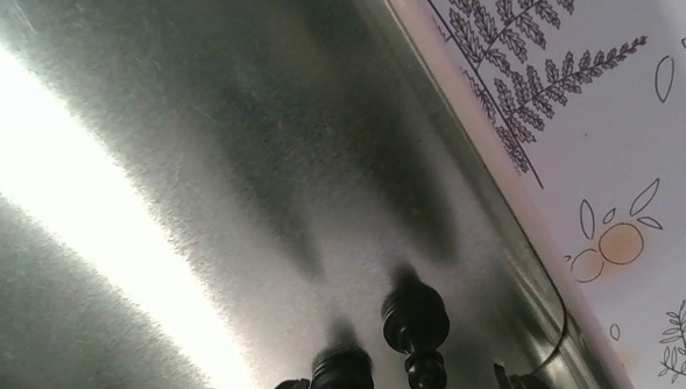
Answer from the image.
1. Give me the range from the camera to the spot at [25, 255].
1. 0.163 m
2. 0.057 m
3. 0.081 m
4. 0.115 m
4
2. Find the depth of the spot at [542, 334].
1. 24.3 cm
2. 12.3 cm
2
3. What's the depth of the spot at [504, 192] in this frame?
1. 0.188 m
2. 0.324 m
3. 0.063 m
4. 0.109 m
4
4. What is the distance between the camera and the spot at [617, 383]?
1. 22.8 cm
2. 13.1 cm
2
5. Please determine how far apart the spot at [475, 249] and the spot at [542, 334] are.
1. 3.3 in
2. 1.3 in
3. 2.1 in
2
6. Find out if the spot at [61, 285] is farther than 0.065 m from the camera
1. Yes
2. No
1
